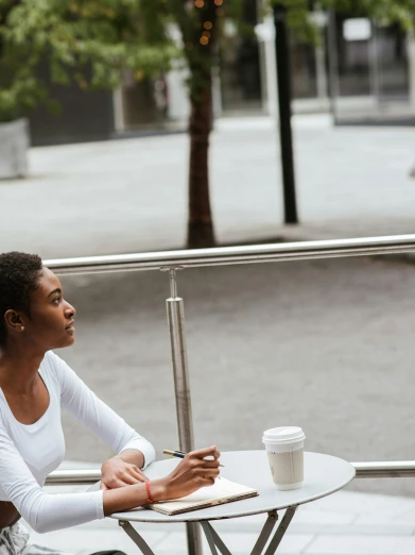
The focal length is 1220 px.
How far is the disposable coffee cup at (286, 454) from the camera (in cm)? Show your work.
Endpoints: (283, 426), (283, 490)
Physical size: about 16.7 cm
Size in the image = 490 - 426 = 64 px
Distance = focal length * physical size / size in the image = 1220 * 16.7 / 64 = 318.3 cm
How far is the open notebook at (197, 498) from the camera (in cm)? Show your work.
Endpoints: (151, 509), (249, 487)
Physical size: about 25.9 cm
Size in the image = sqrt((249 - 151)^2 + (509 - 487)^2) = 100 px
Distance = focal length * physical size / size in the image = 1220 * 25.9 / 100 = 316.0 cm
